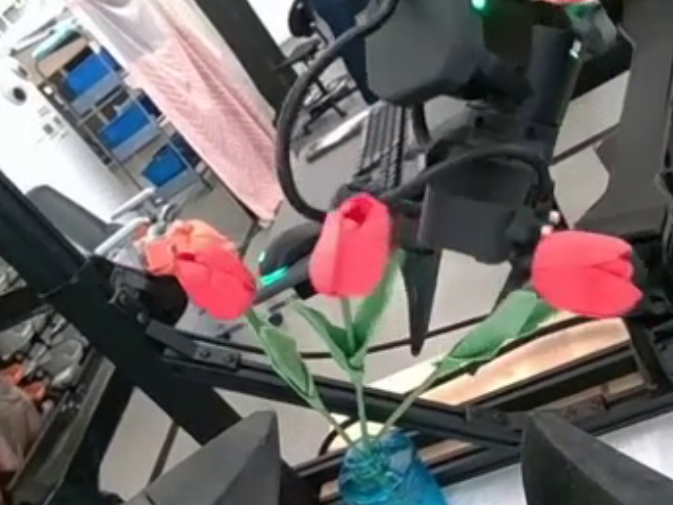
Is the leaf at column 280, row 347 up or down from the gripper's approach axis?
down

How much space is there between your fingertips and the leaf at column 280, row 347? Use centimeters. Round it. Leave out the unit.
27

